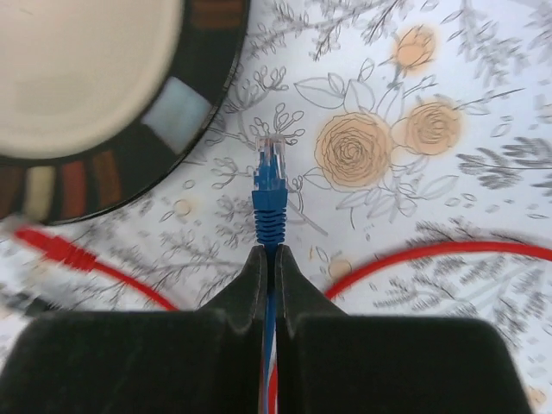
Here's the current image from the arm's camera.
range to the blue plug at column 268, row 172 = 5.3 inches.
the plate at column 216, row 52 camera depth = 5.7 inches.
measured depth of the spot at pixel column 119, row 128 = 6.5 inches.
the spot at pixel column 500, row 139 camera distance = 6.7 inches.
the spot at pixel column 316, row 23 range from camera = 6.4 inches.
